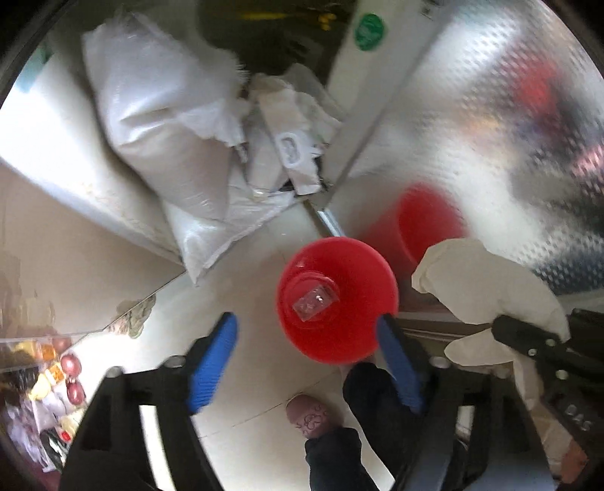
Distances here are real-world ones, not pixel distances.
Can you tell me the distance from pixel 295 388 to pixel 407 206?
544mm

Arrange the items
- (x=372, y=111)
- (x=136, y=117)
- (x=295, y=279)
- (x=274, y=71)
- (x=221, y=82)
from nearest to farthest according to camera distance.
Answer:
(x=136, y=117), (x=221, y=82), (x=372, y=111), (x=274, y=71), (x=295, y=279)

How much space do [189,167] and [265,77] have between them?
17.8cm

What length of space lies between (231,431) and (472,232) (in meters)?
0.75

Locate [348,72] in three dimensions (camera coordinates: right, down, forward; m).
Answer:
(0.060, -0.247, 0.240)

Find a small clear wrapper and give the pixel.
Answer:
[312,300]

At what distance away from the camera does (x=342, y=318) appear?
1.765 feet

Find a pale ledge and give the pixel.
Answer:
[49, 151]

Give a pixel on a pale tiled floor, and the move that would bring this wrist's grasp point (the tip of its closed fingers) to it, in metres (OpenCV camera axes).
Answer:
(242, 427), offset (-0.183, 0.475, 0.386)

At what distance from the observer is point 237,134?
246 mm

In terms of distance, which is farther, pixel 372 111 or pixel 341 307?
pixel 341 307

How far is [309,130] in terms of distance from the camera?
0.36 m

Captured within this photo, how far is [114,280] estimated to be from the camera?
31.0cm

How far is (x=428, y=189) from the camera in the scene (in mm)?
260

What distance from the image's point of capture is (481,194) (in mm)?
190

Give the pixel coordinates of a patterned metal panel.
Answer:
(491,125)

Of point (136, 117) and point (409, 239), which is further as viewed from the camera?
point (409, 239)

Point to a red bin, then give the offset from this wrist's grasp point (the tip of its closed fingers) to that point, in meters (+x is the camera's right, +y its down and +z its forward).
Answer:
[340,302], offset (0.090, 0.090, 0.438)

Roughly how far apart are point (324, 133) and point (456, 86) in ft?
0.84

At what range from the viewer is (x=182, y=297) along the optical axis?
0.56m

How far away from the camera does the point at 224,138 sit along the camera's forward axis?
0.24 metres

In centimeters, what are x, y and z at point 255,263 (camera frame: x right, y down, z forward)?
(-13.3, 2.8, 61.9)
